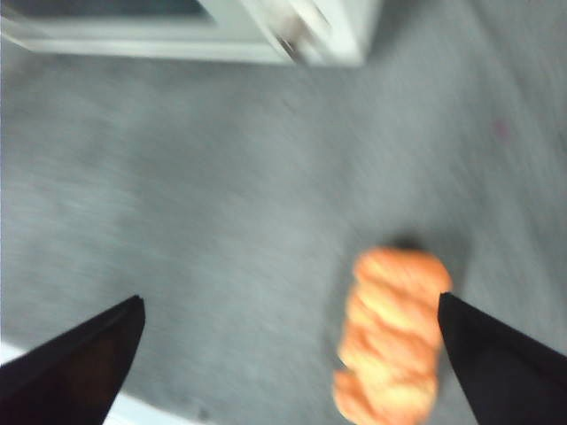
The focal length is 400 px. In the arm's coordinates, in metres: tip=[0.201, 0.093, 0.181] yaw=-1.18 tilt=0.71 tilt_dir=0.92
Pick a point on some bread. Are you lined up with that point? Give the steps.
Bread: pixel (394, 332)
Where the gripper would land, going straight down: (376, 307)
Error right in the image ≈ 0.010 m
Error up in the image ≈ -0.014 m
Image right, in the arm's axes = (cos(yaw), sin(yaw)) = (cos(-1.18), sin(-1.18)) = (0.381, -0.925)
Image up, in the arm's axes = (-sin(yaw), cos(yaw)) = (0.925, 0.381)
Move = error right × image right + error up × image up = 0.010 × (0.381, -0.925) + (-0.014) × (0.925, 0.381) = (-0.009, -0.015) m
New position = tip + move = (0.201, 0.093) + (-0.009, -0.015) = (0.192, 0.078) m
Distance to move = √((-0.009)² + (-0.015)²) = 0.017 m
Lined up (within 0.02 m)? 0.017 < 0.02, so yes
